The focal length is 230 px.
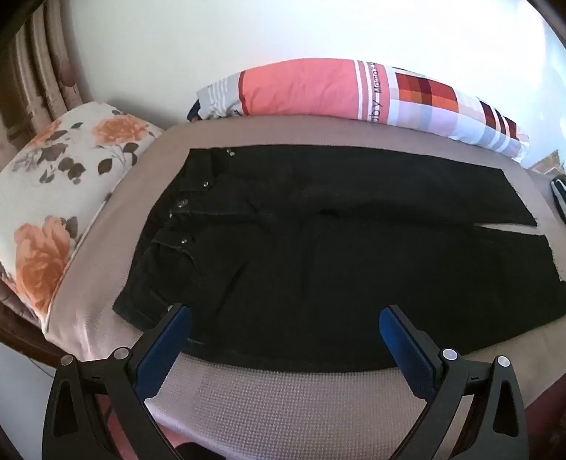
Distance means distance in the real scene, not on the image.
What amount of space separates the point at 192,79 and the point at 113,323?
0.672m

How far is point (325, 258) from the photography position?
0.264 meters

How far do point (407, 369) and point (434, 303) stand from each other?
7.48 inches

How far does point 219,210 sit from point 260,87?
0.377 meters

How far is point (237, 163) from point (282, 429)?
0.396 m

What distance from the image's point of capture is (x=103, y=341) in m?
0.203

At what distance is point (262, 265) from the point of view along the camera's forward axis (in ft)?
0.851

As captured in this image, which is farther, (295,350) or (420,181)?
(420,181)

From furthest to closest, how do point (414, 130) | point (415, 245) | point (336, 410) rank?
1. point (414, 130)
2. point (415, 245)
3. point (336, 410)

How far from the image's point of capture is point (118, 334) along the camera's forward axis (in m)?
0.211

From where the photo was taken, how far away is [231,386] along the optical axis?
179 mm

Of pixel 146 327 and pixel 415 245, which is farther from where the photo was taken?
pixel 415 245

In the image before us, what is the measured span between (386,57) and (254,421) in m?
0.737

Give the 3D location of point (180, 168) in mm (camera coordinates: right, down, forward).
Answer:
(-211, -129, 422)

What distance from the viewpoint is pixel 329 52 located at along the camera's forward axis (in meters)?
0.440

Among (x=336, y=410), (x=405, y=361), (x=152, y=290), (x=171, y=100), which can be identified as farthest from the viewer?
(x=171, y=100)

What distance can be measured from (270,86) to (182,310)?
1.810 feet

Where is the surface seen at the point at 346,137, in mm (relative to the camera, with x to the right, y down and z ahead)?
(136, -200, 448)

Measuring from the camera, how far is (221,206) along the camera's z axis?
30.9cm

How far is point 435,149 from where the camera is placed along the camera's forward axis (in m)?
0.421

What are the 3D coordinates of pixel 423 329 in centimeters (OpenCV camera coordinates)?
(15.3, 10.7, 19.5)

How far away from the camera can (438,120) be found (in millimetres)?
417

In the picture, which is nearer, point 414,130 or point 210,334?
point 210,334
